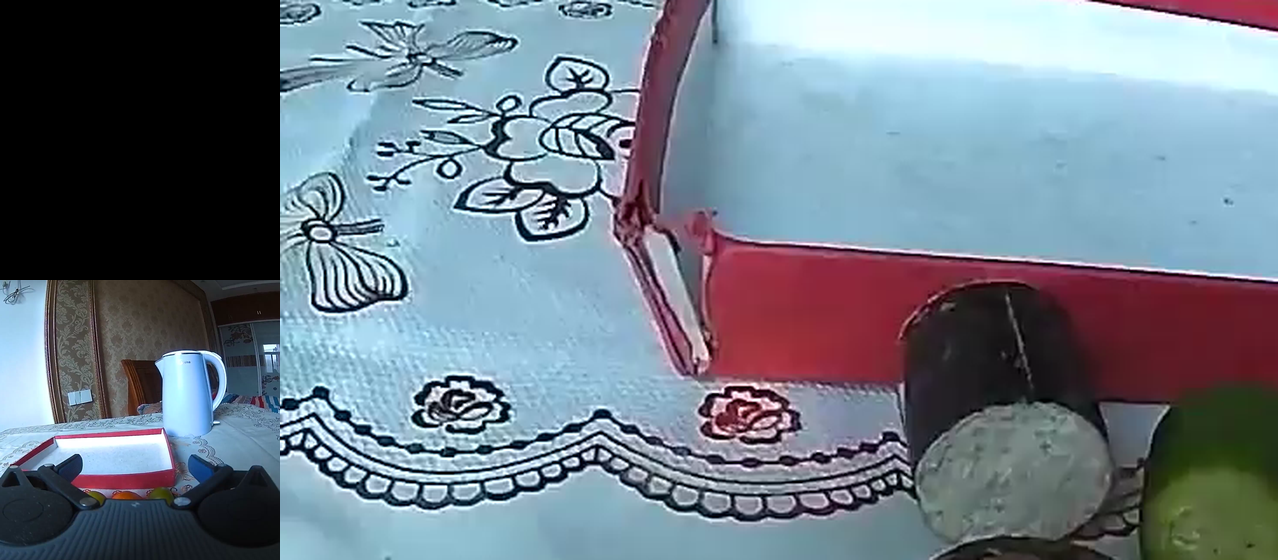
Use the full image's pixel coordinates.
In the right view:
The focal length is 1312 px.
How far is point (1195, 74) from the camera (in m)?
0.387
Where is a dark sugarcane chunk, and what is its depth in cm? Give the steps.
Position in the image: (1005, 413)
Edge pixels: (904, 429), (1095, 398)
Size in pixels = sqrt((1095 - 904)**2 + (429 - 398)**2) = 193 px
True size ~ 3.0 cm
Distance = focal length * true size / size in pixels = 1312 * 3.0 / 193 = 20.4 cm
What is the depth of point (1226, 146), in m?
0.353
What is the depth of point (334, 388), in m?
0.233
